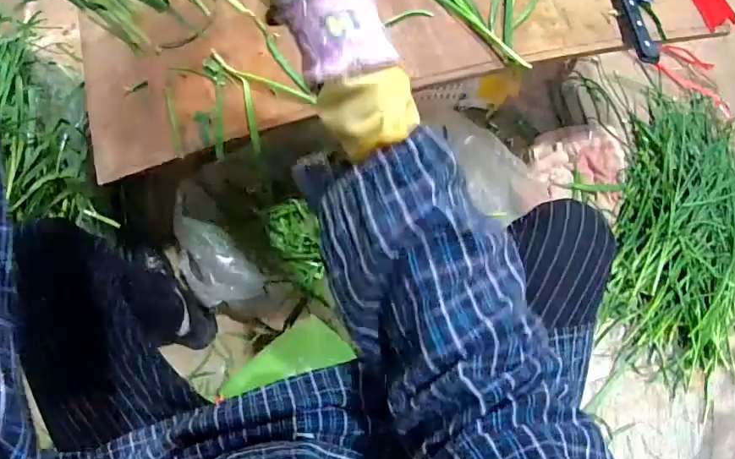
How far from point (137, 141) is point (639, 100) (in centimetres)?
95.8

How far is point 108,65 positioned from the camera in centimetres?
57.4

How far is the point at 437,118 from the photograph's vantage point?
30.57 inches

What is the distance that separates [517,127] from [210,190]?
57.4 cm

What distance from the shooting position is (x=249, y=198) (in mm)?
831

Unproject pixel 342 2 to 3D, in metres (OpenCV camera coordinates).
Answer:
(-0.008, -0.134, 0.289)

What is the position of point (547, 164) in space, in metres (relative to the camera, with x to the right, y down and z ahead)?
(0.331, -0.119, 0.896)

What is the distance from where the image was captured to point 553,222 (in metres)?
0.46

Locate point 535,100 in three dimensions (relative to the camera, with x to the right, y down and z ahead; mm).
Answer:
(333, -246, 942)

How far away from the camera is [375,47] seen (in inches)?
11.85

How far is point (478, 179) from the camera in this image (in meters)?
0.80

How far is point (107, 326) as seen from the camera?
1.478 ft

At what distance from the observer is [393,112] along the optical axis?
0.30 m

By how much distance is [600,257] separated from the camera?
451 mm

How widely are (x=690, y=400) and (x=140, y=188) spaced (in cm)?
118.7

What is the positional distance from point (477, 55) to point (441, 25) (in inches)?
2.14

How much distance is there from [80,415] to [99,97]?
386 mm

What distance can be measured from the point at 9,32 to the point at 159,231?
453 mm
